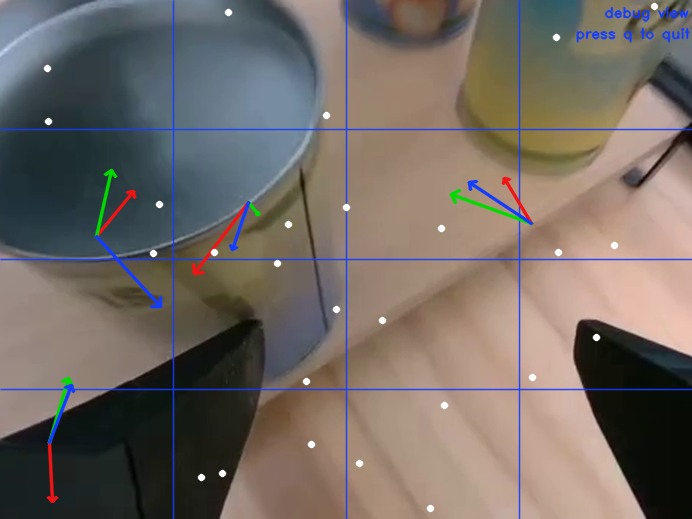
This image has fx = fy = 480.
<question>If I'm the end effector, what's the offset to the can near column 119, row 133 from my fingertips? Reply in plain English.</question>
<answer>Move the gripper 5.9 centimeters to the left, 4.5 centimeters up and 0.4 centimeters back.</answer>
